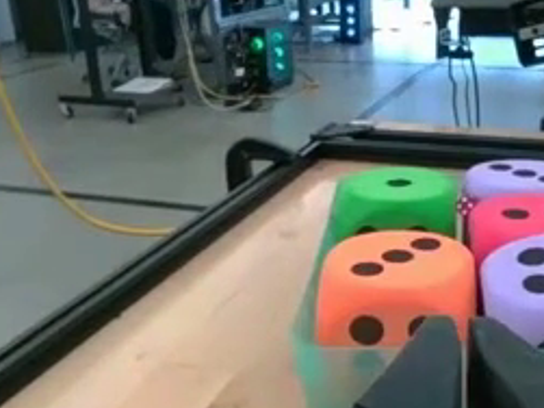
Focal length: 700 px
How far from the camera would you say the spot at (302, 187) is?
0.73 m
Check the photo: how much farther is the spot at (44, 218) than the spot at (180, 385)?
2.78 m
How far is the spot at (302, 187) from the spot at (44, 218)?
2.65 m
For this image, determine the depth of the spot at (356, 137).
0.84 m
is the spot at (328, 70) closer than 10 m to the camera
Yes
What is the direct line distance between the spot at (328, 70) and the spot at (180, 385)?
5.11 m
